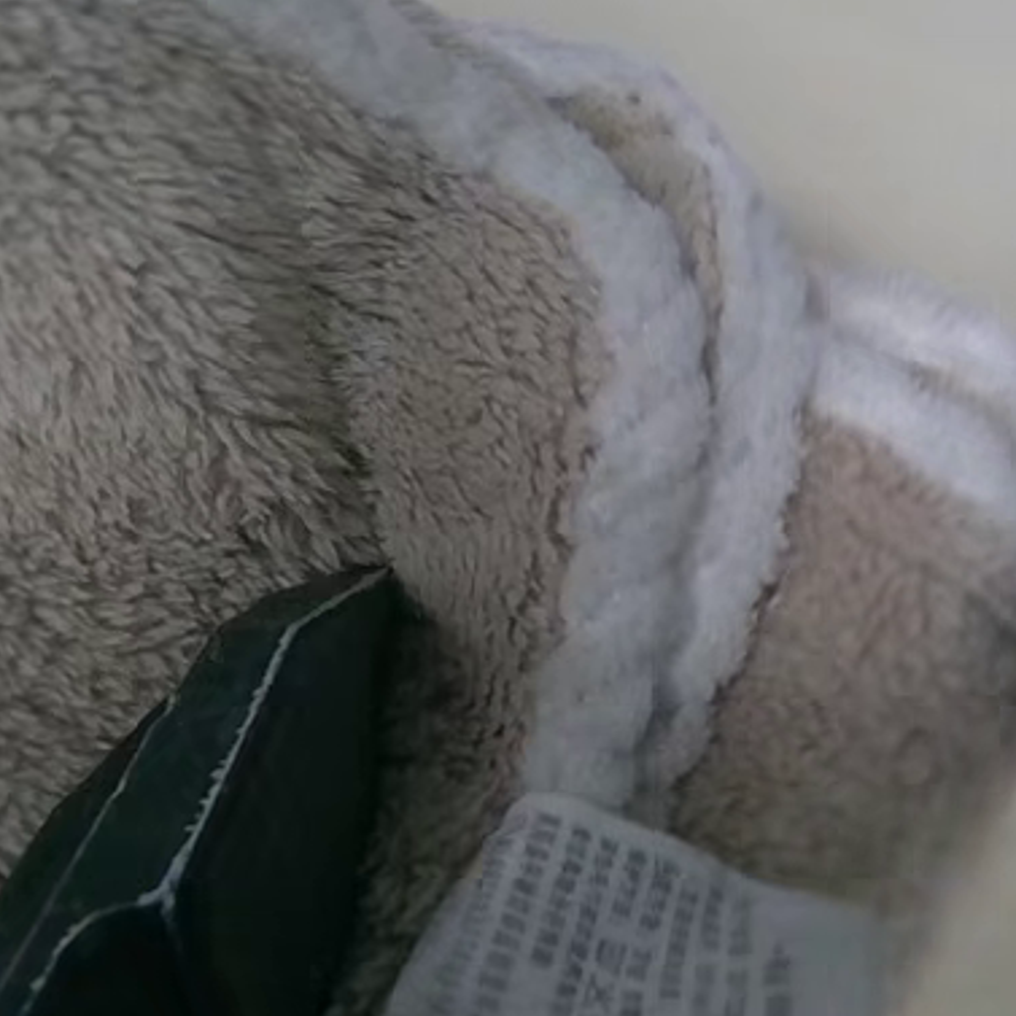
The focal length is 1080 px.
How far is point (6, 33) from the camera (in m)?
0.080
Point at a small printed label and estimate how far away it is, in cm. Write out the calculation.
Position in the image: (642, 949)
Edges: (431, 930), (883, 1005)
Size in pixels = √((883 - 431)² + (1005 - 930)²) = 458 px
Actual size ≈ 3.3 cm
Depth = focal length × actual size / size in pixels = 1080 × 3.3 / 458 = 7.8 cm
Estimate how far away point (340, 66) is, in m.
0.091
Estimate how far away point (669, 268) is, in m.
0.094
